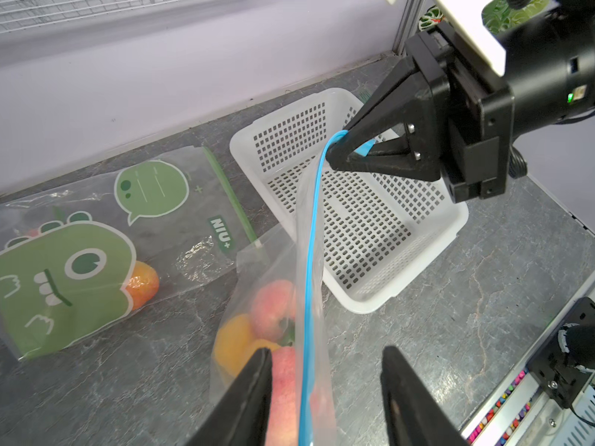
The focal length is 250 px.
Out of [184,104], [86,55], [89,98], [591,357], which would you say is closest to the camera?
[591,357]

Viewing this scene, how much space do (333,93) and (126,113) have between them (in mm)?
420

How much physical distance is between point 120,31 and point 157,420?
0.565 metres

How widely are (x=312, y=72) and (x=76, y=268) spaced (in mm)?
635

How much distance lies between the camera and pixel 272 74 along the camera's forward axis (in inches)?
24.62

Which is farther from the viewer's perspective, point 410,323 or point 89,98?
point 89,98

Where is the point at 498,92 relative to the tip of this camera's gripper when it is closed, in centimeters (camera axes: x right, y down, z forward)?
(8.2, -10.5, 0.9)

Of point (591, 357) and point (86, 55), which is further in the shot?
point (86, 55)

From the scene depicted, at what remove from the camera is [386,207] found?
0.494m

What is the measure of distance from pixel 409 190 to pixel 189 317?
429 millimetres

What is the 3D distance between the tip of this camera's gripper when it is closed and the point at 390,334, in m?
0.357

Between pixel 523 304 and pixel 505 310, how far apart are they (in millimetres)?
41

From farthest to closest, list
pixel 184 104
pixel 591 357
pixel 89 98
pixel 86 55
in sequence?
1. pixel 184 104
2. pixel 89 98
3. pixel 86 55
4. pixel 591 357

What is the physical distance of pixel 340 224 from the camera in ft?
1.569

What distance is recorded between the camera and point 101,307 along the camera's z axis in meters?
0.366

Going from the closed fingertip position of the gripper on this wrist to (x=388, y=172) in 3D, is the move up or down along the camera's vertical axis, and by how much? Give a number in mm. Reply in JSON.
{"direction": "up", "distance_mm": 82}

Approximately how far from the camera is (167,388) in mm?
374

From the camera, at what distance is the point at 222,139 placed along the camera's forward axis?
1.873 ft

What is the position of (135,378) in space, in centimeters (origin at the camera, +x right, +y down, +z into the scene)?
(-22.5, 20.5, 38.0)

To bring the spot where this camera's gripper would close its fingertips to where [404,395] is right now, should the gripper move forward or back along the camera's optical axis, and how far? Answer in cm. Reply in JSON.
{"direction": "back", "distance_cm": 2.4}

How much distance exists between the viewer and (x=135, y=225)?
1.374ft

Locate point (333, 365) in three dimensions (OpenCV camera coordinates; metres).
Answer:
(0.056, 0.203, 0.381)

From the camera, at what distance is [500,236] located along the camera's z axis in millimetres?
475

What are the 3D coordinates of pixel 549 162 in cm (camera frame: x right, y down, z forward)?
(57.6, -13.0, 51.5)

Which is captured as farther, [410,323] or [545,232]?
[545,232]

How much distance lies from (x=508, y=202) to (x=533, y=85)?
533 mm

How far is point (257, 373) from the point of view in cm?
8.0
